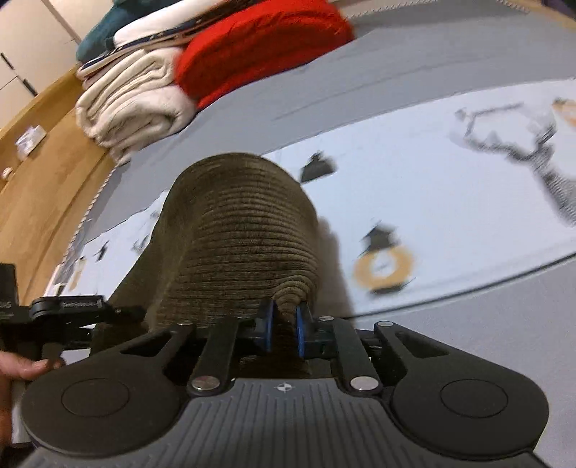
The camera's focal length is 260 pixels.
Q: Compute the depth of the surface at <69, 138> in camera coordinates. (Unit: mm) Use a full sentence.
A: The z-distance from the camera to the surface at <69, 138> is 888 mm.
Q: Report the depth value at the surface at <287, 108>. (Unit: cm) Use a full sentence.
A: The distance from the camera to the surface at <287, 108> is 55.5 cm.
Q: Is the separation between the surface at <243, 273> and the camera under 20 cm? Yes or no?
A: yes
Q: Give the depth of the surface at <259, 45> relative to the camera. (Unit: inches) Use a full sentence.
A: The camera sees the surface at <259, 45> at a depth of 26.1 in.
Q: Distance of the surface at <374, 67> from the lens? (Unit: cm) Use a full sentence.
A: From where the picture was taken, the surface at <374, 67> is about 49.8 cm away.
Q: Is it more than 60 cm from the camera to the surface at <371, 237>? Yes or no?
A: no
